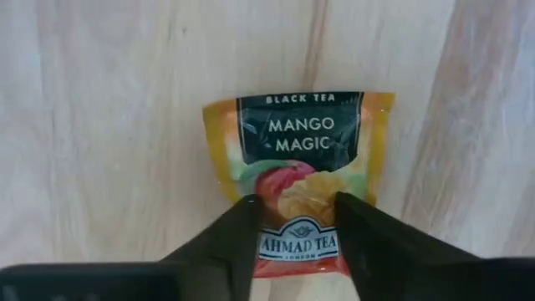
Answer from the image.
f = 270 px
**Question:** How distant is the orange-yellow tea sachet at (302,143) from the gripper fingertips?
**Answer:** roughly 40 millimetres

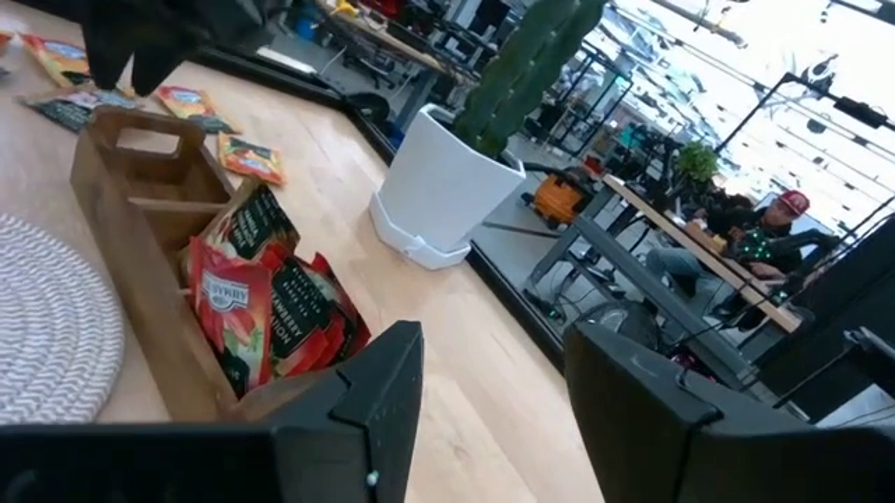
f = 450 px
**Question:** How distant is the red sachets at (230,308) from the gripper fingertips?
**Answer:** roughly 151 millimetres

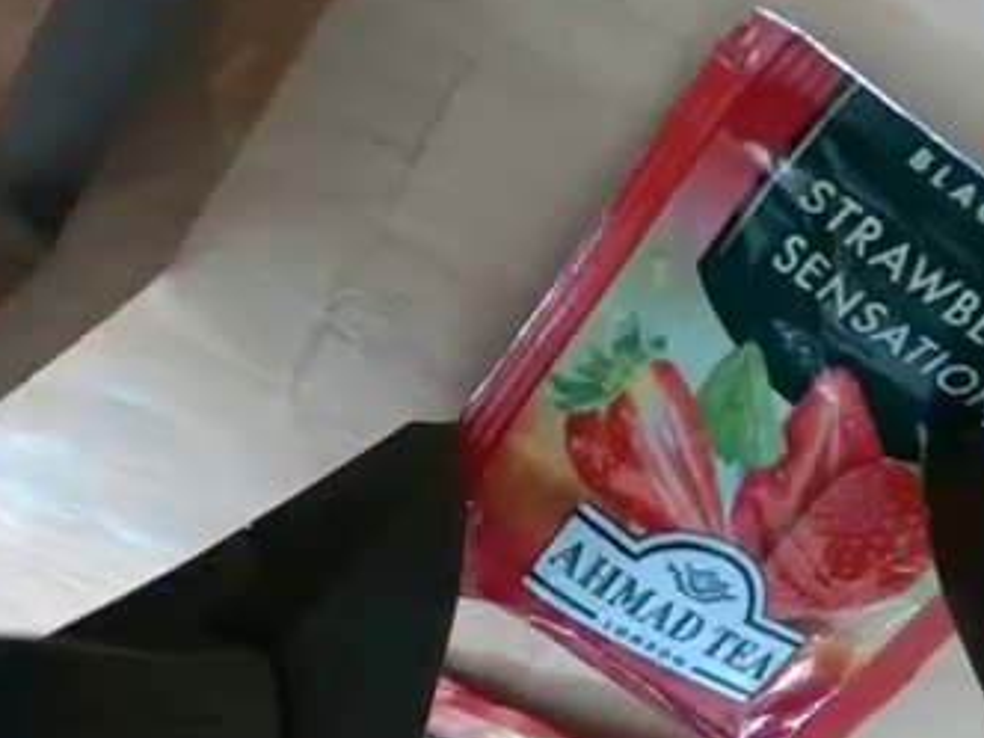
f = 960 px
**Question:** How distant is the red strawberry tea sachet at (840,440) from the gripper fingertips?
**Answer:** roughly 16 millimetres

